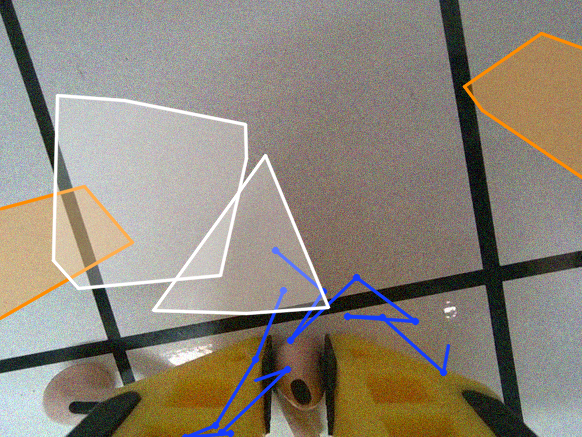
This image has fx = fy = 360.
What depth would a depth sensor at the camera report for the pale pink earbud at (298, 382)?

About 87 millimetres

